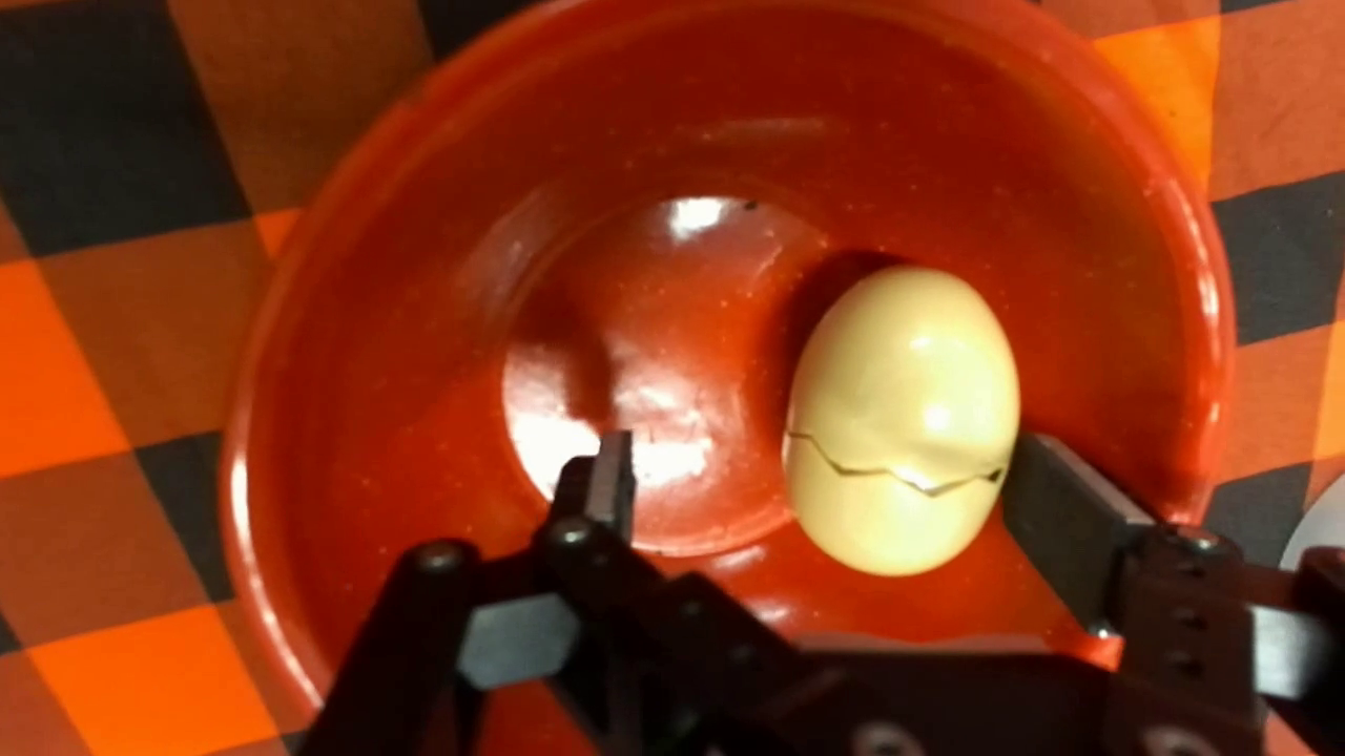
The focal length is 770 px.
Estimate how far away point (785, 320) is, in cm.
17.6
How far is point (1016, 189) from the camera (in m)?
0.14
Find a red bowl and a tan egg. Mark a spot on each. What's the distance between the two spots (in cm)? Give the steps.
Red bowl: at (247, 483), depth ~ 12.2 cm
Tan egg: at (902, 420), depth ~ 14.0 cm
Offset across the image ~ 10.9 cm
Depth offset = 14.0 - 12.2 = 1.8 cm
Straight-line distance = sqrt(offset across the image**2 + depth offset**2) = sqrt(10.9**2 + 1.8**2) = 11.0 cm
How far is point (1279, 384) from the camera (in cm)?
20.5
